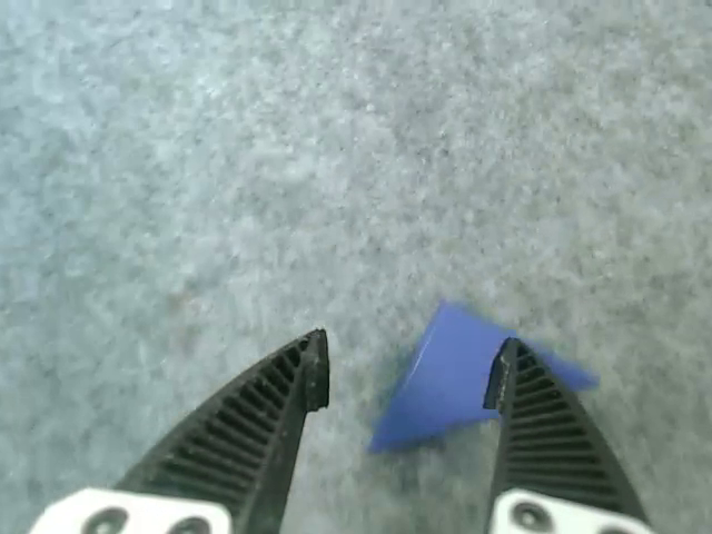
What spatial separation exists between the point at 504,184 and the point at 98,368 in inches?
5.57

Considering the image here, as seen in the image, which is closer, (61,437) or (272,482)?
(272,482)

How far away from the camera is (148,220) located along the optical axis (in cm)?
16.3

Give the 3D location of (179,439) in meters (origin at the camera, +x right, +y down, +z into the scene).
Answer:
(-0.030, 0.031, 0.089)

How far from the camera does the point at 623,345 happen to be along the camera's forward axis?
156 millimetres

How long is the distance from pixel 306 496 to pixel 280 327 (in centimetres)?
5.3

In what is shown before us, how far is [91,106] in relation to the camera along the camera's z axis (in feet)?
0.554

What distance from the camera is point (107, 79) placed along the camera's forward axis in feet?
0.557

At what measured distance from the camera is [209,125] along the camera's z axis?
0.166 m

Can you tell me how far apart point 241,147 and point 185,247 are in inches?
1.47

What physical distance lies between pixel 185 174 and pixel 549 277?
0.397 feet

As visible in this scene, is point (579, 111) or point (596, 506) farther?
point (579, 111)

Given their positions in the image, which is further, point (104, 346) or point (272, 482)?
point (104, 346)

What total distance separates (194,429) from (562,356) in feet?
0.372

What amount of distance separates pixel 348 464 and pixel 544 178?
4.29 inches

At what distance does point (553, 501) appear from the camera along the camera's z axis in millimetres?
75

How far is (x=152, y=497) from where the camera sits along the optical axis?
0.076 m

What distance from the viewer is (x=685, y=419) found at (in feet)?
0.501

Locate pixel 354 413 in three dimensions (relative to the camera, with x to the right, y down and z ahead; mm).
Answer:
(1, 47, 156)

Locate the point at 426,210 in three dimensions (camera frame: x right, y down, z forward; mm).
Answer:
(24, -17, 162)

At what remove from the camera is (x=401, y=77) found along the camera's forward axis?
16.7 centimetres
